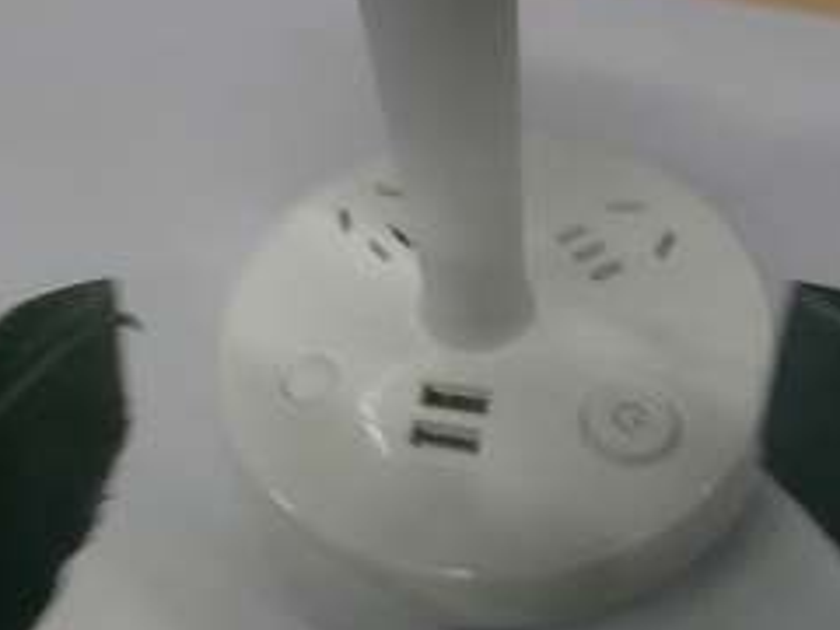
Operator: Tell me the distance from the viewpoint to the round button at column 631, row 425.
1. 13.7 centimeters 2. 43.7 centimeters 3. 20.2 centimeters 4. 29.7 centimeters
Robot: 1. 13.7 centimeters
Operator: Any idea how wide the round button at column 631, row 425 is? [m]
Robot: 0.016 meters
